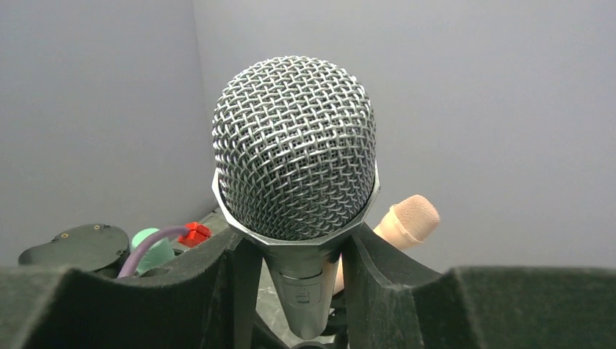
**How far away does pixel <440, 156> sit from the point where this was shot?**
55cm

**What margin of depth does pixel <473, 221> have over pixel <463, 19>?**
11cm

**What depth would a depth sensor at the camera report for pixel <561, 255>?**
51cm

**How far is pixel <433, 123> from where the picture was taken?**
54cm

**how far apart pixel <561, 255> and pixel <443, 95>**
33cm

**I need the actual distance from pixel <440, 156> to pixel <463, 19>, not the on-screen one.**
22cm

